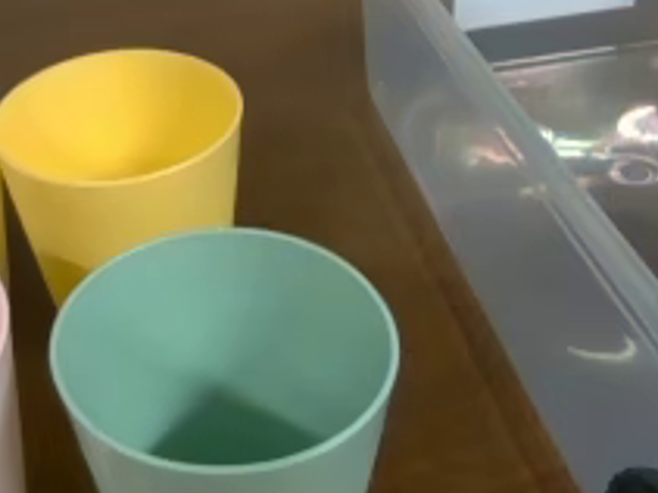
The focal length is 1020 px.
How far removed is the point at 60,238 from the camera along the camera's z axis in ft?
0.961

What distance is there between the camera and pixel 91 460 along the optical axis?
0.725 feet

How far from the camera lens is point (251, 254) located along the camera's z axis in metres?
0.256

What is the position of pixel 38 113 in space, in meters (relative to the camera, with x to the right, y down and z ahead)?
(-0.093, -0.042, 0.315)

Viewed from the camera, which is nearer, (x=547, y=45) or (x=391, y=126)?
(x=391, y=126)

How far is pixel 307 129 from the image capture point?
1.453ft

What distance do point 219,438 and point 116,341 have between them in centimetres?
5.4

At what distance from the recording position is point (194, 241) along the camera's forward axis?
0.253 metres

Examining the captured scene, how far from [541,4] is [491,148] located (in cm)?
18.3

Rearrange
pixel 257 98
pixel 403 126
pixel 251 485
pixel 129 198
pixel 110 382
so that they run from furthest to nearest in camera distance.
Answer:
1. pixel 257 98
2. pixel 403 126
3. pixel 129 198
4. pixel 110 382
5. pixel 251 485

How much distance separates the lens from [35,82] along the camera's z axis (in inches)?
12.33

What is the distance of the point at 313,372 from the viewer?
0.267 m

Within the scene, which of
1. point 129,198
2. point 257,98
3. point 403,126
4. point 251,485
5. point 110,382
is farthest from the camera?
point 257,98

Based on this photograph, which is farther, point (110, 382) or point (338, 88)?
point (338, 88)

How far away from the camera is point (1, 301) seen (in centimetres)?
23.3

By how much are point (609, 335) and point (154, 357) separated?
110mm

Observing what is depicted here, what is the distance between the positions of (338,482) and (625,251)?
0.264ft

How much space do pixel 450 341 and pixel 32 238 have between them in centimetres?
14.0

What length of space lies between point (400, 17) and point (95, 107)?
114 millimetres

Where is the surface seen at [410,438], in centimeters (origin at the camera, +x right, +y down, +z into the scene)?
(2.2, 5.7, 31.7)

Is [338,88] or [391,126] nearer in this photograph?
[391,126]

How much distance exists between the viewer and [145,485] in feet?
0.690

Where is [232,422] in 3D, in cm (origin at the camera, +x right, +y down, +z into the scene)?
(-2.8, 4.9, 28.9)
